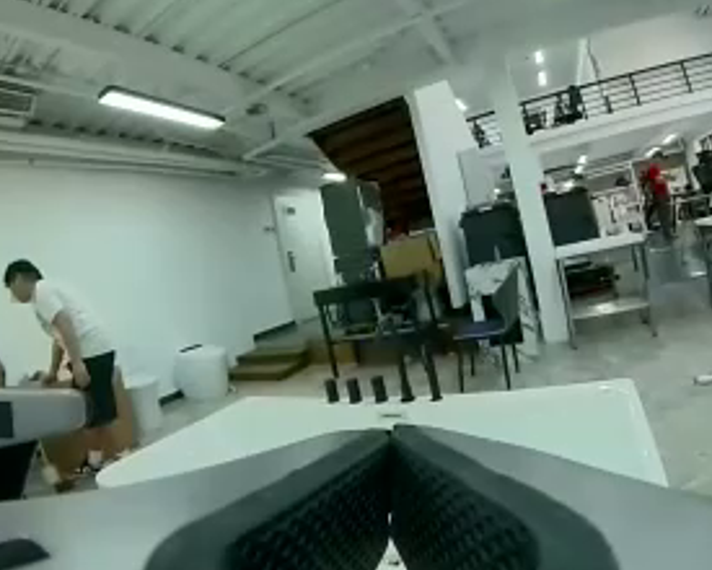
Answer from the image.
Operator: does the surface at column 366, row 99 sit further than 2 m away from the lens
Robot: yes
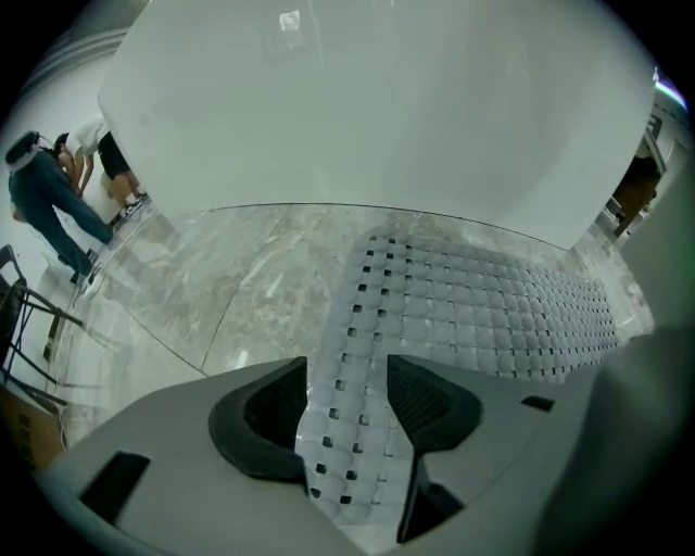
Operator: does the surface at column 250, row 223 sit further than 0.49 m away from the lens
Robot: no
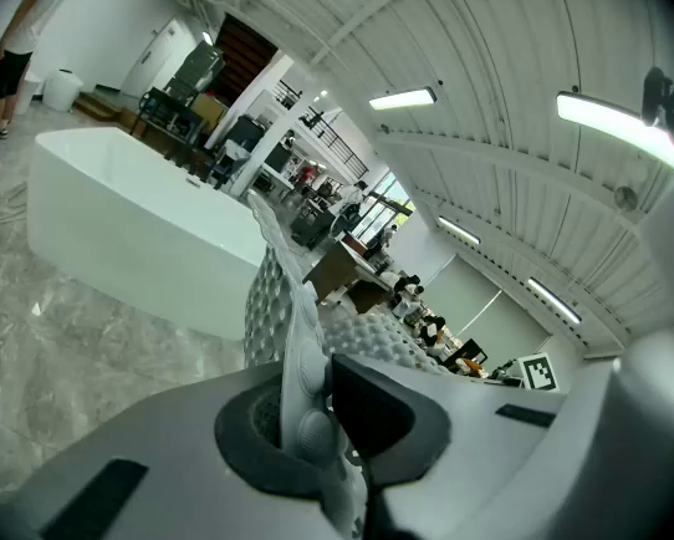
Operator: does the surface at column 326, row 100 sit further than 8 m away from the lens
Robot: no
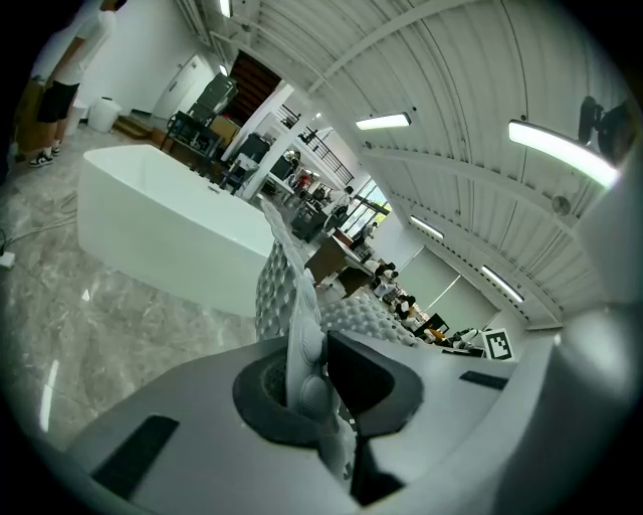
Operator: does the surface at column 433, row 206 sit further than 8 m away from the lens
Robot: no
